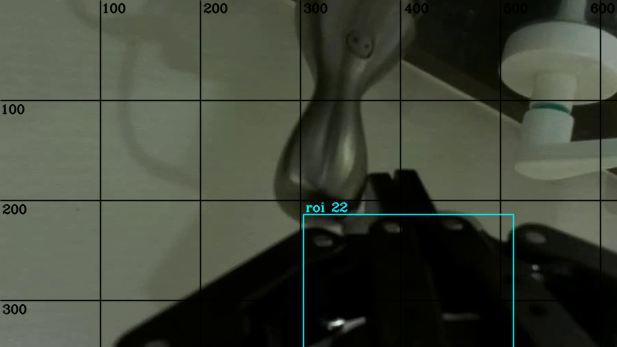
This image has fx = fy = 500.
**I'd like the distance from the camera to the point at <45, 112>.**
around 25.6 centimetres

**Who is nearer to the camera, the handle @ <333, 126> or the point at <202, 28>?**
the handle @ <333, 126>

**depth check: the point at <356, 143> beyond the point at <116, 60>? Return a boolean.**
false

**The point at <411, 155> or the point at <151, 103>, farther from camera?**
the point at <411, 155>

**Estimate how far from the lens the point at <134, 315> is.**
around 27.1 centimetres

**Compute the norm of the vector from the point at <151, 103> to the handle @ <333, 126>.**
around 15.0 centimetres

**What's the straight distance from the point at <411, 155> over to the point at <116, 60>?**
around 18.9 centimetres

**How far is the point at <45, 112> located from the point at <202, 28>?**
around 9.5 centimetres

